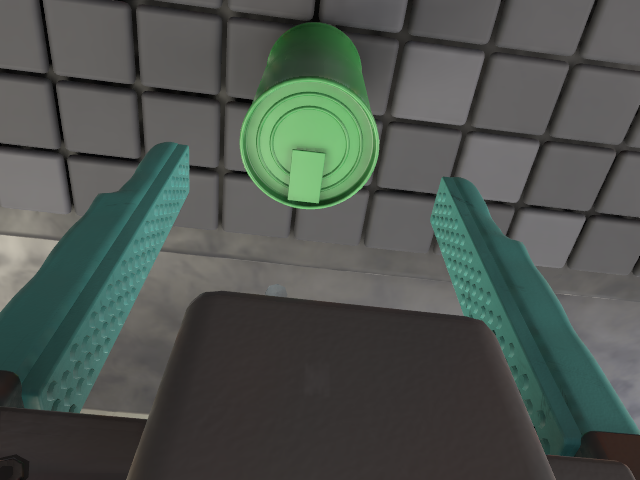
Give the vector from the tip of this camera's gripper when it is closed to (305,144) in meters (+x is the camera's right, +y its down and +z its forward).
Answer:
(-0.004, -0.021, 0.046)

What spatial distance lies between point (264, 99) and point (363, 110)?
4.0 centimetres

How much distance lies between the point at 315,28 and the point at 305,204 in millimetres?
116

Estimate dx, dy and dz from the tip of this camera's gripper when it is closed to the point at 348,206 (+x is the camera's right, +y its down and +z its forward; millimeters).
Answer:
(22, -6, 199)

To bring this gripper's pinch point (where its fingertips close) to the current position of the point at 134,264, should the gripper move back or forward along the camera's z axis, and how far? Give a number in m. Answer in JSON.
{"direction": "back", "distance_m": 0.054}

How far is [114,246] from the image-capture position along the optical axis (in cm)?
10.9

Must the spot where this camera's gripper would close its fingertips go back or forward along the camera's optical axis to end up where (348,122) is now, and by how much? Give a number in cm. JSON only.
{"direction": "forward", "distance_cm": 4.0}

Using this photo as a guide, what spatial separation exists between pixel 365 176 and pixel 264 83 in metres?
0.06

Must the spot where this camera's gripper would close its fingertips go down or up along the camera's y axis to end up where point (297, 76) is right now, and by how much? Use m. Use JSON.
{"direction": "up", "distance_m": 0.046}

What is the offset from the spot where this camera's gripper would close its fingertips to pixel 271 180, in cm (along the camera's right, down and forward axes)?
(-1.9, -0.7, 5.5)

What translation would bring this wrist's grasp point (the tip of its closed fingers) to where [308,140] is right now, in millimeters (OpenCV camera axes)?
(-3, -23, 45)

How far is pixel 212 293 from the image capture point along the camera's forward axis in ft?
0.17

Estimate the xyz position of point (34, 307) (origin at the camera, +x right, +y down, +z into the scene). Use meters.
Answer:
(-0.050, 0.012, 0.090)

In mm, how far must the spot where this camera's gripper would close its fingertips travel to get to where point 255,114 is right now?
56

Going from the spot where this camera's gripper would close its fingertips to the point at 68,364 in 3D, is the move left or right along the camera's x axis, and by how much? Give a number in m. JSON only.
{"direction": "left", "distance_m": 0.040}

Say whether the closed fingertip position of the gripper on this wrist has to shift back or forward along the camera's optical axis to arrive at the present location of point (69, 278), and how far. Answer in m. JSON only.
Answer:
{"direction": "back", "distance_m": 0.070}

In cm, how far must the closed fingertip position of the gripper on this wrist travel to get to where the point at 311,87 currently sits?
5.3

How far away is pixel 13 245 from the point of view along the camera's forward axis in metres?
0.42

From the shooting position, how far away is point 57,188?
361 mm

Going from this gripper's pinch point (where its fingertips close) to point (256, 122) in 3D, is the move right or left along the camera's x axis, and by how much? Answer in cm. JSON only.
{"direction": "left", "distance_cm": 2.4}
